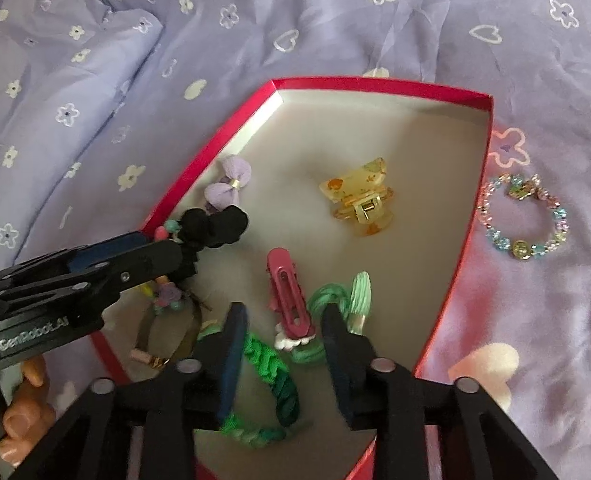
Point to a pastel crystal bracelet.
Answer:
[521,219]

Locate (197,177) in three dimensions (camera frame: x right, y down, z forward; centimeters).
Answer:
(-8.3, -5.3, 23.4)

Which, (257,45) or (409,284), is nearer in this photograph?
(409,284)

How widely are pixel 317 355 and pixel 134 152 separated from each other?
13.52 inches

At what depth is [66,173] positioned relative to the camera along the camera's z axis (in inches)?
16.03

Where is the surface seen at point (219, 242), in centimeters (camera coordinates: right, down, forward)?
(-4.9, 0.2, 18.1)

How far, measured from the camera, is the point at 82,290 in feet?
0.299

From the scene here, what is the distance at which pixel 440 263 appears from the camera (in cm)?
14.1

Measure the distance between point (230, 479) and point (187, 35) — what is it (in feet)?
1.956

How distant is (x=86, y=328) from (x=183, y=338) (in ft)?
0.244

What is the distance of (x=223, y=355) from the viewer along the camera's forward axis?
8.4cm

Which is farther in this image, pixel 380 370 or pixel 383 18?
pixel 383 18

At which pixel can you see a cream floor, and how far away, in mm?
(440, 203), 160 mm

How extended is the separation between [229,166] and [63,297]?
6.32 inches

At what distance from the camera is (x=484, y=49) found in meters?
0.189

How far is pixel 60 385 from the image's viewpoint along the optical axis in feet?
0.563

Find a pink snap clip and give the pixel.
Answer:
(289,294)

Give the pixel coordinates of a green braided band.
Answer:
(275, 389)

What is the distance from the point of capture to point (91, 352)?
0.612 ft

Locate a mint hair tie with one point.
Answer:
(353, 297)

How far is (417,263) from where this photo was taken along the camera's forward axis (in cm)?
14.7

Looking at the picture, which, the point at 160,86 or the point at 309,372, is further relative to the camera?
the point at 160,86
